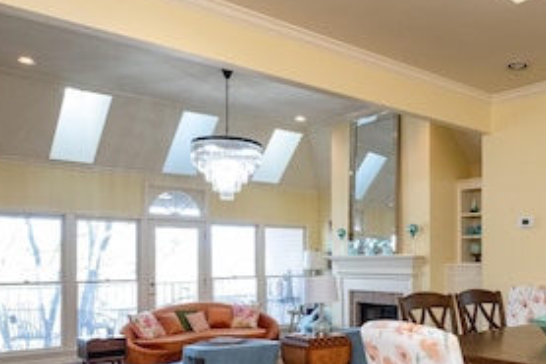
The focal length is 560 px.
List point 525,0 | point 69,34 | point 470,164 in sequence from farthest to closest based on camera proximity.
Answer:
point 470,164, point 69,34, point 525,0

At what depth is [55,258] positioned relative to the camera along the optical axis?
8.13 metres

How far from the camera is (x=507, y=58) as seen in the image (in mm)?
4297

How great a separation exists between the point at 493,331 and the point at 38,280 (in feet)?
21.4

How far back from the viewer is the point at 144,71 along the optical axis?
6.68 m

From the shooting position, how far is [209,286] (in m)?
9.08

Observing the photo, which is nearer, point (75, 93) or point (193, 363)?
point (193, 363)

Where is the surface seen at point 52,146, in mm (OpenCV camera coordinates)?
(-2756, -379, 8091)

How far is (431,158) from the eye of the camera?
20.8ft

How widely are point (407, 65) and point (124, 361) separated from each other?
4358mm

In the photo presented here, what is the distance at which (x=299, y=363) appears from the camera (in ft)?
15.0

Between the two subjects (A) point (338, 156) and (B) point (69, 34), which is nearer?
(B) point (69, 34)

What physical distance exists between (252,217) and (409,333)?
777cm

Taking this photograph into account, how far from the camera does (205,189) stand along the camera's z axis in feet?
30.2

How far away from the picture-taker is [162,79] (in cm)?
697

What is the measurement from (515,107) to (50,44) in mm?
4423

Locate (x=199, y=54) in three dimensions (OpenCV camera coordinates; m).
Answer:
(-0.41, -0.75, 3.74)

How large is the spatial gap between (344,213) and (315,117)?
1601 mm

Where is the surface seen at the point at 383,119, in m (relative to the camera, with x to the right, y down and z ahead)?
(1.39, -0.75, 6.89)

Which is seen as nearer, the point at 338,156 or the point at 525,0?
the point at 525,0

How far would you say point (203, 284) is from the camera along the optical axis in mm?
9057

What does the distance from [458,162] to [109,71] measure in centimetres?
407

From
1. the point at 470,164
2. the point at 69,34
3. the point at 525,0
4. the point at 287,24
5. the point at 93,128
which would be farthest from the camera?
the point at 93,128
